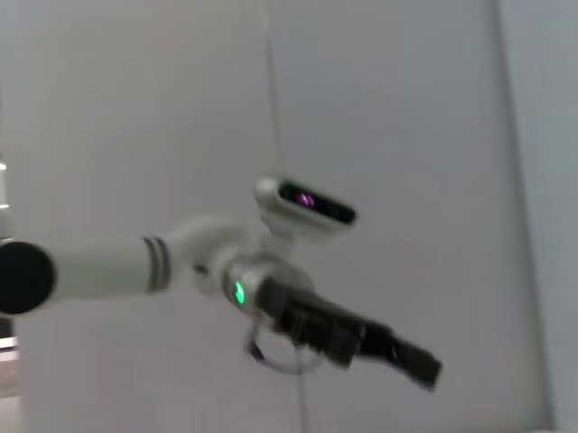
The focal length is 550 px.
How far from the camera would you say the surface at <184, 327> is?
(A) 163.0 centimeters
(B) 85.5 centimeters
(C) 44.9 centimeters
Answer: B
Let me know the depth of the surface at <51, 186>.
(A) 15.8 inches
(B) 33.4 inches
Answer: B
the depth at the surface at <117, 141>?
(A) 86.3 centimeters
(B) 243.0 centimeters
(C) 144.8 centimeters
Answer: A
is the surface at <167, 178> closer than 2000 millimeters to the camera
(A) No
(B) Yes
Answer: B
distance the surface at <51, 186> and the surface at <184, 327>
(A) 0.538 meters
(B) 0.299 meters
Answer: B
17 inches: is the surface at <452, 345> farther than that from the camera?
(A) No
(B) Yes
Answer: B
